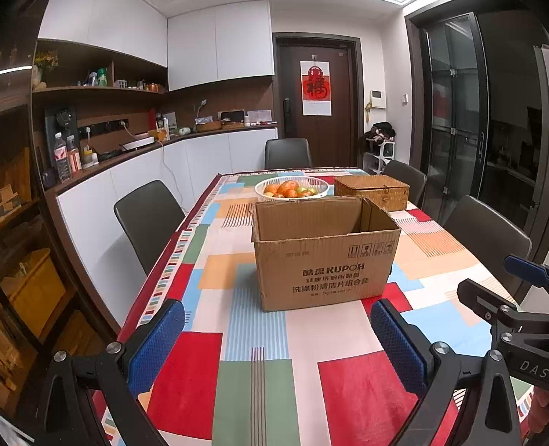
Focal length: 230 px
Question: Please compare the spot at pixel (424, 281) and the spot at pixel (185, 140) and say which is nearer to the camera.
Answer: The spot at pixel (424, 281)

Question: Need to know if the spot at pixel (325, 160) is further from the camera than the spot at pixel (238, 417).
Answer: Yes

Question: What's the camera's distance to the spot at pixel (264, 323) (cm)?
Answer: 35.9 cm

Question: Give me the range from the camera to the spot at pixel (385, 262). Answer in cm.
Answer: 34.5 cm

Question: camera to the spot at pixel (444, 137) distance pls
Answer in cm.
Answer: 139.2 cm

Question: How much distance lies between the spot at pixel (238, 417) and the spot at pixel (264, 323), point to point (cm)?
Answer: 17.3 cm

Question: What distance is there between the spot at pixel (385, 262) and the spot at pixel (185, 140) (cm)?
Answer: 210.9 cm

